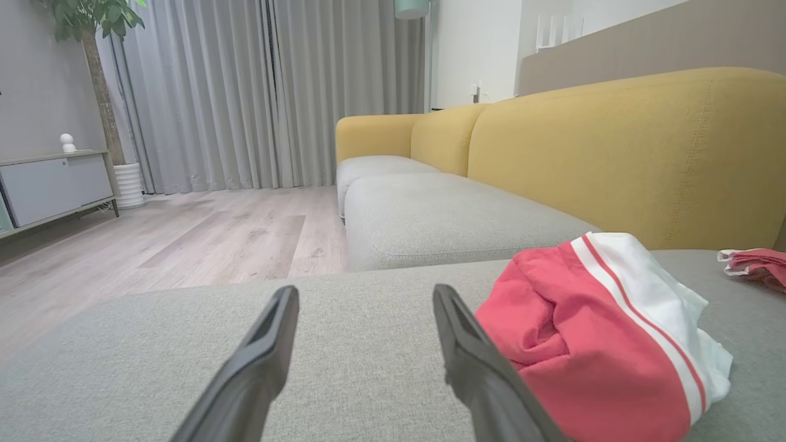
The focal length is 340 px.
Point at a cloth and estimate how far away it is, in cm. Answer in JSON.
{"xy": [587, 315], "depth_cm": 21.9}
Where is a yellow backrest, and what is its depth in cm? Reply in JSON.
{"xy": [662, 155], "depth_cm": 65.8}
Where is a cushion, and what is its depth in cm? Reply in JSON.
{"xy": [424, 219], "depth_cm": 79.0}
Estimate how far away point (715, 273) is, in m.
0.429
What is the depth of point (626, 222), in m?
0.744
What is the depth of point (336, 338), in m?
0.318
